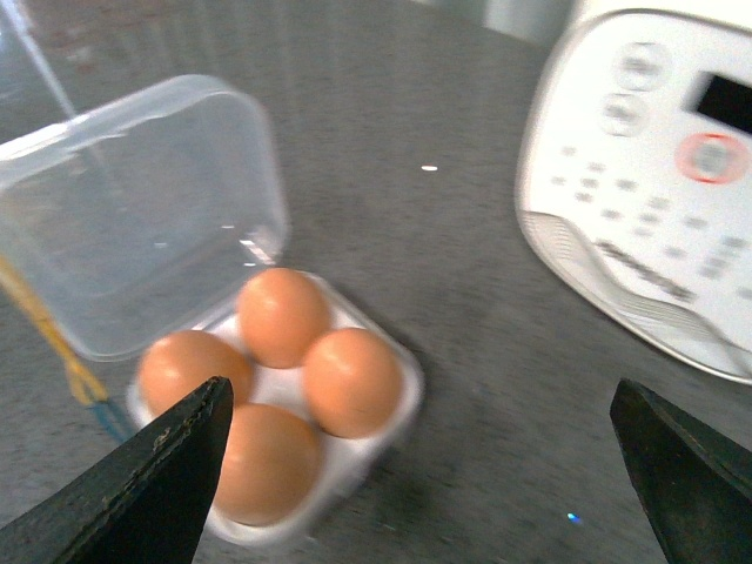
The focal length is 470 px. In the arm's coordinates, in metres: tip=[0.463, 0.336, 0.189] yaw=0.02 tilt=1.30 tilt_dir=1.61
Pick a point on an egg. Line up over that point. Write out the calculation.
Egg: pixel (350, 367)
Spot straight below the gripper: (411, 556)
Offset right in the picture ≈ -0.022 m
Offset up in the picture ≈ 0.050 m
Picture right, in the arm's axes = (cos(yaw), sin(yaw)) = (cos(0.02), sin(0.02)) = (1.000, 0.020)
Picture up, in the arm's axes = (-sin(yaw), cos(yaw)) = (-0.020, 1.000)
Move = offset right * picture right + offset up * picture up = -0.022 * (1.000, 0.020) + 0.050 * (-0.020, 1.000) = (-0.023, 0.050) m
Goal = tip + move = (0.463, 0.336) + (-0.023, 0.050) = (0.440, 0.386) m
Distance to move = sqrt((-0.023)^2 + 0.050^2) = 0.055 m
Lined up before moving (within 0.02 m)? 0.055 >= 0.02, so no
